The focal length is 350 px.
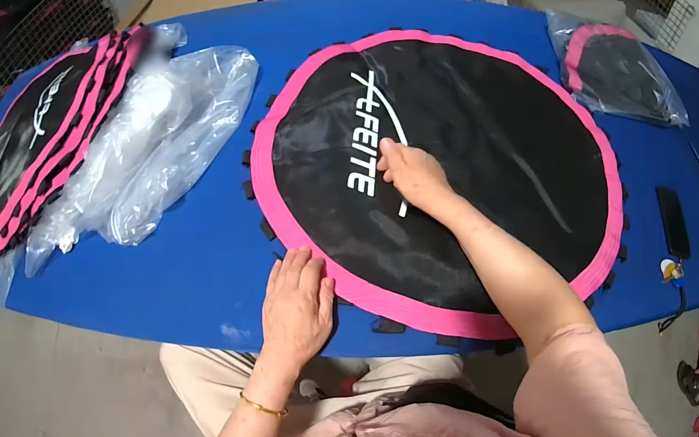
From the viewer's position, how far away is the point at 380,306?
45.8cm

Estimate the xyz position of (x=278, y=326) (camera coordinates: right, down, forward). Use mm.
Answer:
(-87, 132, 408)

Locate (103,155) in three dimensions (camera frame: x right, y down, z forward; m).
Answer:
(-0.444, -0.115, 0.507)

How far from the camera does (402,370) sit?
1.941ft

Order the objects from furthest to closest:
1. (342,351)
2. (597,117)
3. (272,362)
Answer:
(597,117)
(342,351)
(272,362)

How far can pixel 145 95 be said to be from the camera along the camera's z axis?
0.565m

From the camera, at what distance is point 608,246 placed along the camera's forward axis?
1.578ft

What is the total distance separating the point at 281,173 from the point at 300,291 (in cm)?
22.6

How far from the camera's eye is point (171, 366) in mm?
539

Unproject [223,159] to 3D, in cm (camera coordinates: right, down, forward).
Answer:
(-22.6, -10.7, 59.1)

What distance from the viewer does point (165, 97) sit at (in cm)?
57.9

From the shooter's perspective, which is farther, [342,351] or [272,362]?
[342,351]

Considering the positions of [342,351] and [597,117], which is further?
[597,117]

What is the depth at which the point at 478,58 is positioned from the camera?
2.484ft

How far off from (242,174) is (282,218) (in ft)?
0.383

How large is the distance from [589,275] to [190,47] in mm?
960

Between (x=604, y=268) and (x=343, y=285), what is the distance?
0.422m

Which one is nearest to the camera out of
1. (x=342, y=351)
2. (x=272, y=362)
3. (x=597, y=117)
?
(x=272, y=362)

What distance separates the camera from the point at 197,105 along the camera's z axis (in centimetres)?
61.3

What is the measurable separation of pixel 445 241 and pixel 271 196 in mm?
281

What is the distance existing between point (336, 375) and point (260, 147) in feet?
2.466

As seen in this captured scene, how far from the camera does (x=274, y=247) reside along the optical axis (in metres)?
0.509
